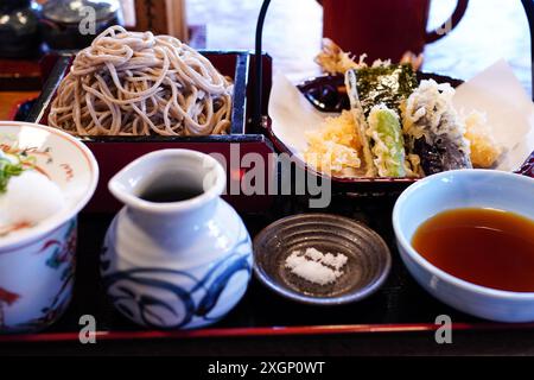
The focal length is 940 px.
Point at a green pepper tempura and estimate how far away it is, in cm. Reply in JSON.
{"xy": [387, 141], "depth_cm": 68.8}
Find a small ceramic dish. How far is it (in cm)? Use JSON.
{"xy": [325, 241], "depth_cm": 62.5}
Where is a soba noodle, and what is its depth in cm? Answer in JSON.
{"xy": [141, 88], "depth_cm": 69.0}
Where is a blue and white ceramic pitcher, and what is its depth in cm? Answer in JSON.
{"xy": [175, 242], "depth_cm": 53.7}
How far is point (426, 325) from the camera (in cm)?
57.0
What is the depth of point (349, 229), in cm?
62.5
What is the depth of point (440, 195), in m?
0.636
